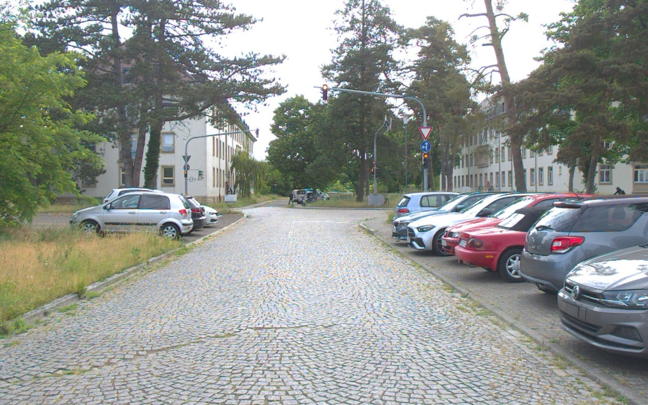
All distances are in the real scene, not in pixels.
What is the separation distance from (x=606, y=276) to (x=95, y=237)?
15.2 meters

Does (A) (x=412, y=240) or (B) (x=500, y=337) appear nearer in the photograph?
(B) (x=500, y=337)

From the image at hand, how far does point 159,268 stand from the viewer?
13466 mm

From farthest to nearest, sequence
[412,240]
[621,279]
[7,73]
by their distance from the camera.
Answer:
1. [7,73]
2. [412,240]
3. [621,279]

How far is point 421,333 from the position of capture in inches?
273

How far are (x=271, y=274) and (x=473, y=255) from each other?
3.67m

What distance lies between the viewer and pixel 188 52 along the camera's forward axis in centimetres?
3866

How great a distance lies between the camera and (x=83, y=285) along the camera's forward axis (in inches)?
387

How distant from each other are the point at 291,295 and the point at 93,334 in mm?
3082

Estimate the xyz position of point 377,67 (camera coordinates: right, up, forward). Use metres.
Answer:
(5.09, 12.12, 59.05)

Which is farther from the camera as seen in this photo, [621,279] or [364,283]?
[364,283]

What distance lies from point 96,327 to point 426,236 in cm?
950

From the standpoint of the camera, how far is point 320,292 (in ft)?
31.6

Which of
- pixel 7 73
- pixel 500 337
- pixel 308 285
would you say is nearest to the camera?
pixel 500 337

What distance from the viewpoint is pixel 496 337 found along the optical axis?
6944mm

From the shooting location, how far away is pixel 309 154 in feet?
248

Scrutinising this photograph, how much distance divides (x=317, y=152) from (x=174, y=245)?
57.5 metres

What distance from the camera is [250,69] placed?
134 feet

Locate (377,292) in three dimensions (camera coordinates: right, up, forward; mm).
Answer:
(822, -1331, 9731)

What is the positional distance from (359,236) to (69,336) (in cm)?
1551

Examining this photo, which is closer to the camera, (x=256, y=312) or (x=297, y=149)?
(x=256, y=312)

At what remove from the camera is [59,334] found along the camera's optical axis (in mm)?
7194

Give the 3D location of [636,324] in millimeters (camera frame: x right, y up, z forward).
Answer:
(2696, -1006, 5428)
